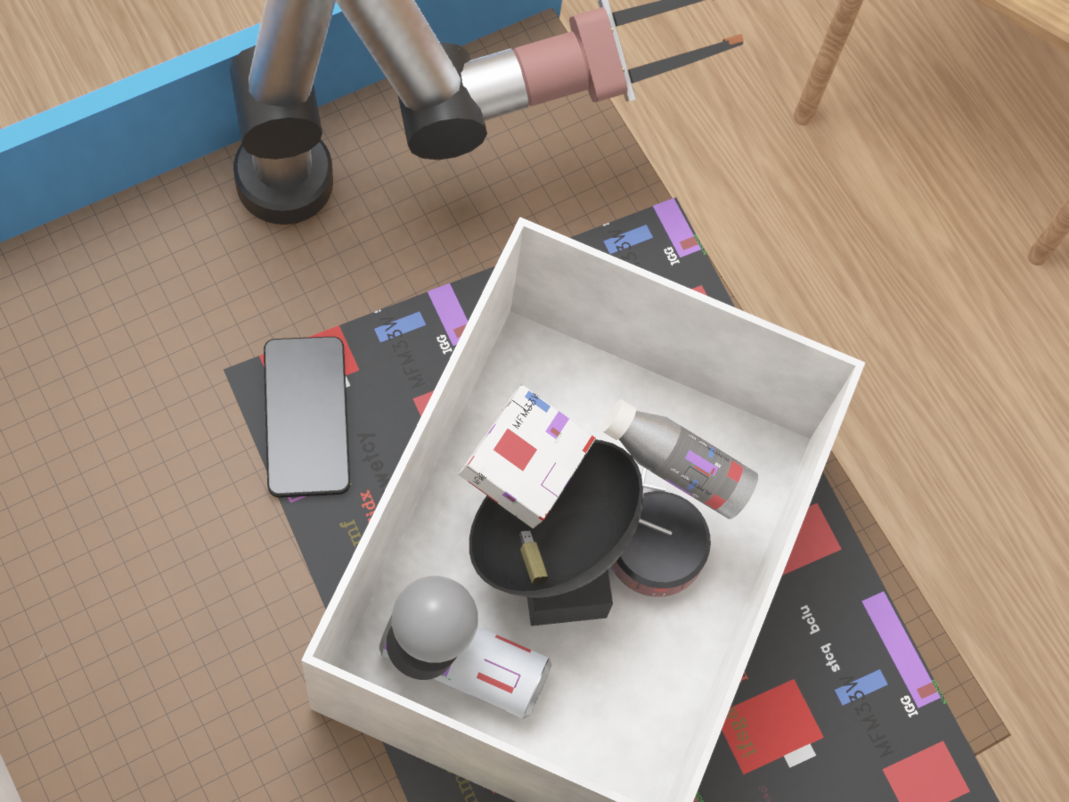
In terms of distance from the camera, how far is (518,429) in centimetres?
143.7

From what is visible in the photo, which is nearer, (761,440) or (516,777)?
(516,777)

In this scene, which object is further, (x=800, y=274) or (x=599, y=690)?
(x=800, y=274)

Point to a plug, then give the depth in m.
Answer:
[533,559], 1.443 m

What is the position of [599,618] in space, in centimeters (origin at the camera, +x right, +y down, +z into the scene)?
(5.4, 18.3, 151.6)

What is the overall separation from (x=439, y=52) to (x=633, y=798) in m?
0.621

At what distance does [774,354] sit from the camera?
4.846ft

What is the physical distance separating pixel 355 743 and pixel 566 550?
23.2 centimetres

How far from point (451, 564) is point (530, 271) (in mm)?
256

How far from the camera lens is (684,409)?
159.3cm

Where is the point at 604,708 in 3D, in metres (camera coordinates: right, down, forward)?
(0.058, 0.253, 1.489)

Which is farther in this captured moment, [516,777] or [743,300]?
[743,300]

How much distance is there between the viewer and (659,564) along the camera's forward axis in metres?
1.502

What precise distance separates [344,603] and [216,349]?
0.324 metres

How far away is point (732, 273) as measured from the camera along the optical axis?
2.467 m

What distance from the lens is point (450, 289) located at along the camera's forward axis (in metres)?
1.622

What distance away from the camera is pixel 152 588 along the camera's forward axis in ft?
4.927

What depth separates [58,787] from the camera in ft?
4.715

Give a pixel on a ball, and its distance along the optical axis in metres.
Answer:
(435, 618), 1.362 metres
